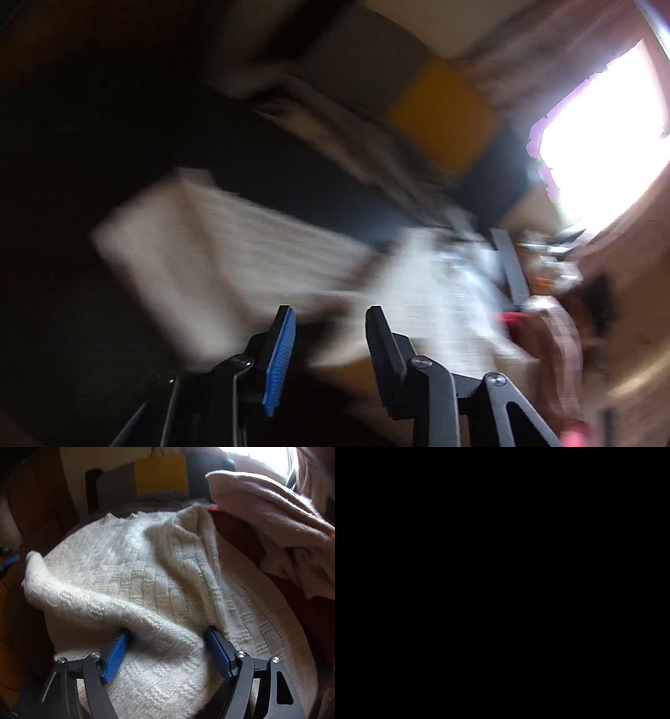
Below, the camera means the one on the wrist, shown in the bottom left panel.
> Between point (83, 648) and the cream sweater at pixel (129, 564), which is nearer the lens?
Point (83, 648)
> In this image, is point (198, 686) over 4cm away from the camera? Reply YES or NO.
YES
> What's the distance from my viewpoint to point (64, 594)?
9.2cm
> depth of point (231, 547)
18.2cm
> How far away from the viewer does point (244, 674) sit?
5.0cm
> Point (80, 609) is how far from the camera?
9.5cm
